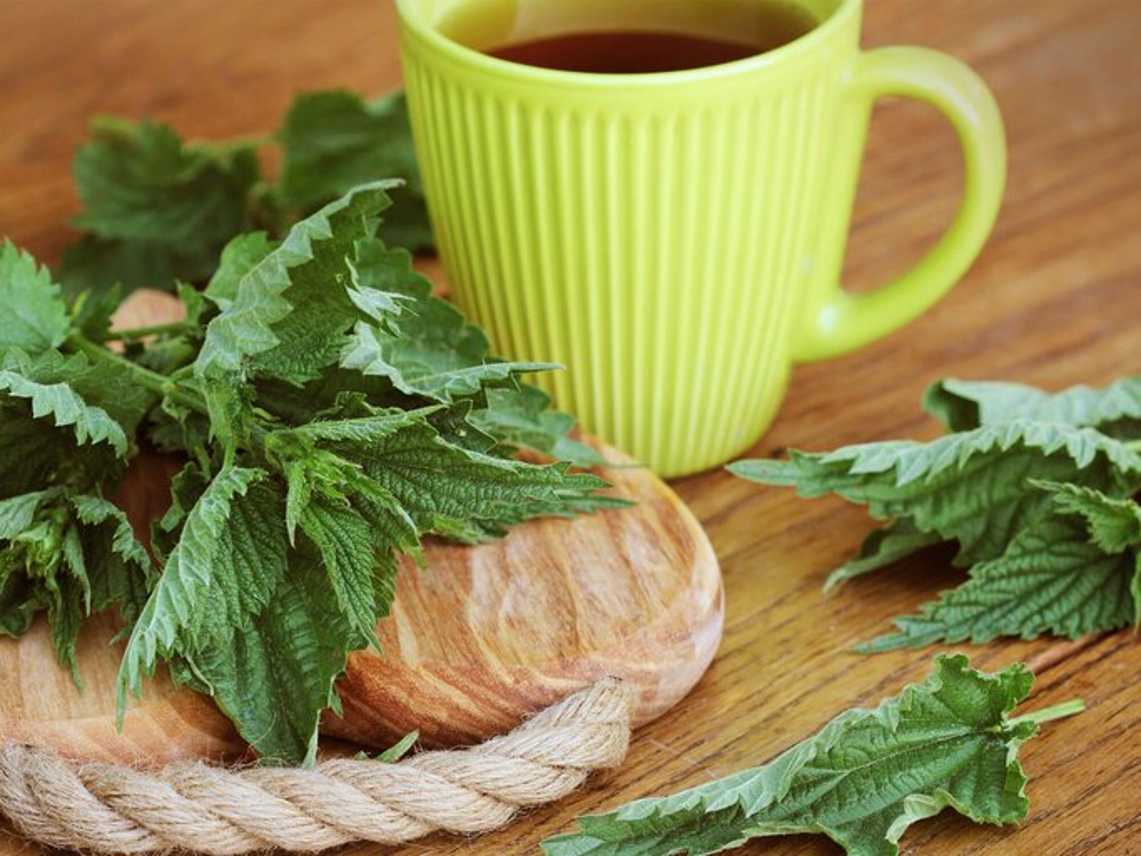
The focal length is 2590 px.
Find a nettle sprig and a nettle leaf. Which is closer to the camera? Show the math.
Nettle sprig: pixel (229, 188), depth ≈ 66.1 cm
Nettle leaf: pixel (468, 485), depth ≈ 47.8 cm
Comparison: 47.8 < 66.1
Closer: nettle leaf
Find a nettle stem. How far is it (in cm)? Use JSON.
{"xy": [141, 375], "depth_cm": 52.0}
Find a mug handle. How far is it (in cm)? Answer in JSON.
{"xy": [969, 221], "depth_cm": 56.3}
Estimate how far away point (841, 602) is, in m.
0.53
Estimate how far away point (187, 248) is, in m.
0.65
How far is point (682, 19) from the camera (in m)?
0.57
